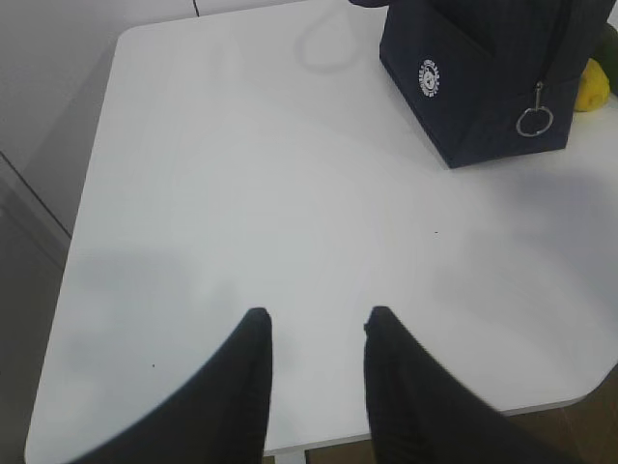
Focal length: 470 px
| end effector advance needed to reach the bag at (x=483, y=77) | 26.7cm. |
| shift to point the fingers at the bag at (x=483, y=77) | 12.4cm right / 4.5cm up. |
